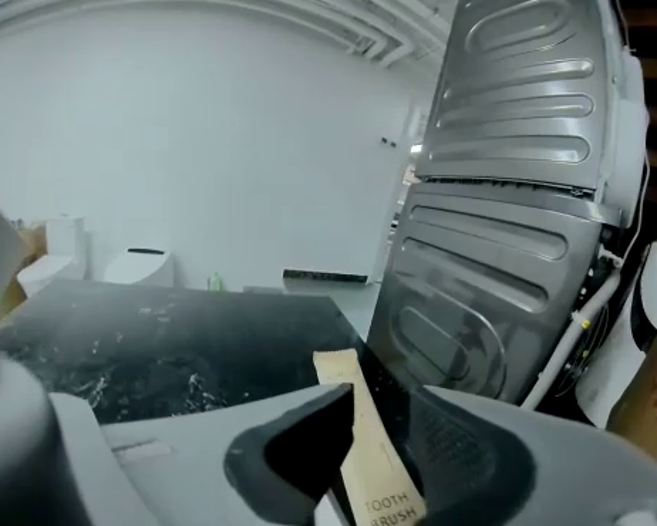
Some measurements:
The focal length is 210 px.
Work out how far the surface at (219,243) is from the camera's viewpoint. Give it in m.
It's 1.866 m away.
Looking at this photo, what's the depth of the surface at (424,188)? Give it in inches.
Roughly 21.4 in from the viewpoint.
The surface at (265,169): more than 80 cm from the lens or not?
Yes.
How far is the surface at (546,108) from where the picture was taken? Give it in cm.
It's roughly 22.4 cm from the lens.
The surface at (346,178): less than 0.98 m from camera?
No.
